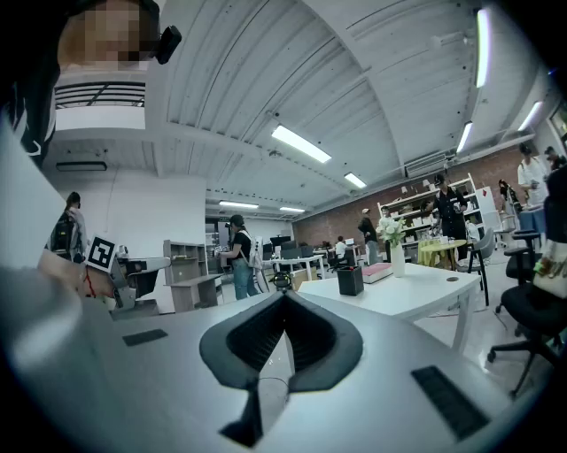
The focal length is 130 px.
Input: At which pixel can you see the pen holder, and how far away, in metres?
Output: (351,280), 0.54 meters
